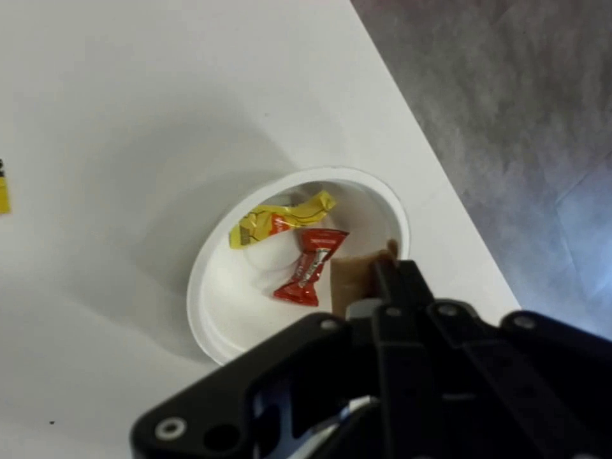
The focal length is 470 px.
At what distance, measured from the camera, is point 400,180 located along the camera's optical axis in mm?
359

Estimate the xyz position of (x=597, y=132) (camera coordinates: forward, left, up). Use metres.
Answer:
(1.855, -1.164, 0.386)

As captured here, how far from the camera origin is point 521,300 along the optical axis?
218.5 cm

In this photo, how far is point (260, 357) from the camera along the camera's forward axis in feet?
0.350

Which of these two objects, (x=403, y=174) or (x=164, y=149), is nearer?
(x=164, y=149)

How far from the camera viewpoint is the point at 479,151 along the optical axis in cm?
164.1

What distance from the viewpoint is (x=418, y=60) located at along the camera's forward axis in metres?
1.376

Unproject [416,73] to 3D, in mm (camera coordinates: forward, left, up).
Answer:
(1396, -330, 466)

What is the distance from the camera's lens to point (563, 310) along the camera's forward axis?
94.02 inches

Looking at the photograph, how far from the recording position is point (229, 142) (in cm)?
28.6

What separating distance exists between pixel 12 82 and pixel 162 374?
0.216m

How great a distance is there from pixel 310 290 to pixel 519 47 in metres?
1.493

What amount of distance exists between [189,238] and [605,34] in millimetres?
1876

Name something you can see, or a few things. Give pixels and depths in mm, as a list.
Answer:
- sachet (350, 278): 169 mm

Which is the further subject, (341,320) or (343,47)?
(343,47)

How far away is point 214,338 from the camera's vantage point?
30.0 centimetres

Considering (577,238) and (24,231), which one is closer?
(24,231)

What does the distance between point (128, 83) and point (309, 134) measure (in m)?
0.113
